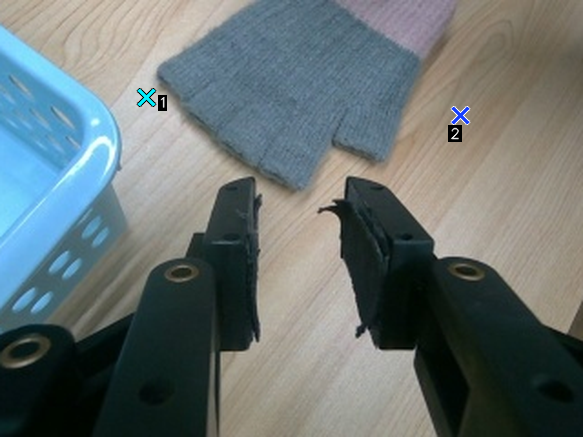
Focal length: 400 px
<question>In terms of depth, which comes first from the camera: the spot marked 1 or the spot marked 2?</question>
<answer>spot marked 1</answer>
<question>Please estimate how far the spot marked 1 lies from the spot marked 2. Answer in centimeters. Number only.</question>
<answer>17.1</answer>
